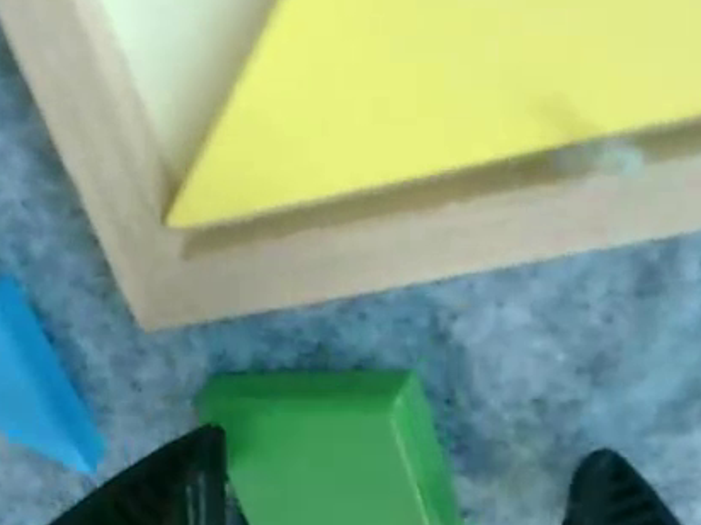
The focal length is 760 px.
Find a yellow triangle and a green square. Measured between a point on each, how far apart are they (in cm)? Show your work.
Yellow triangle: pixel (444, 34), depth ~ 7.8 cm
Green square: pixel (339, 469), depth ~ 11.2 cm
Difference across the image ~ 5.2 cm
Depth difference = 11.2 - 7.8 = 3.4 cm
Total distance = sqrt(difference across the image**2 + depth difference**2) = sqrt(5.2**2 + 3.4**2) = 6.2 cm
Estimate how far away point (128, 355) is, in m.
0.119
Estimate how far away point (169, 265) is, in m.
0.100
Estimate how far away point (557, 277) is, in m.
0.101
